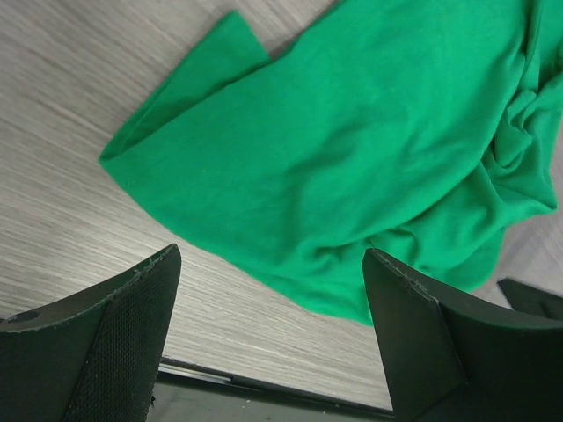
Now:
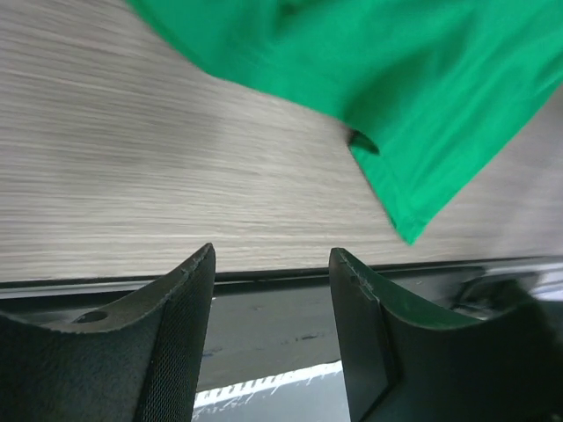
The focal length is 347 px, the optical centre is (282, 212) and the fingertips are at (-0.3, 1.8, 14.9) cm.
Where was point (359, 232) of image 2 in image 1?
[356, 373]
